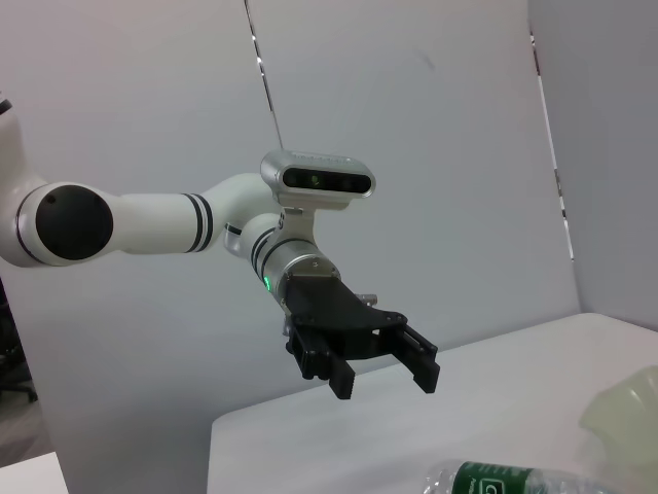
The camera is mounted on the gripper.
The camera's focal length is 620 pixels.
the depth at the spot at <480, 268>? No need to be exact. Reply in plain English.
The spot at <480, 268> has a depth from the camera of 96 cm.
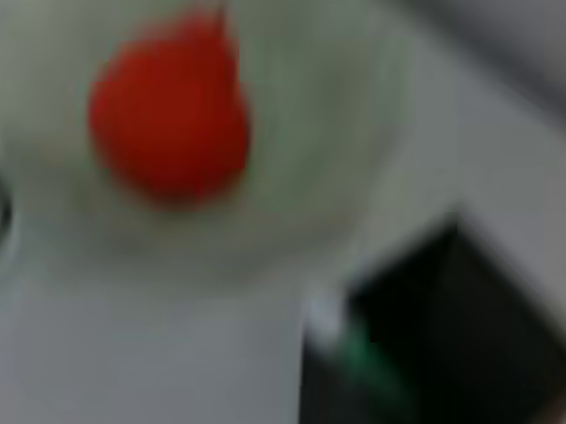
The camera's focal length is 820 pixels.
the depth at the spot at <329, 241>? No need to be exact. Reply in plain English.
The spot at <329, 241> has a depth from the camera of 42 cm.
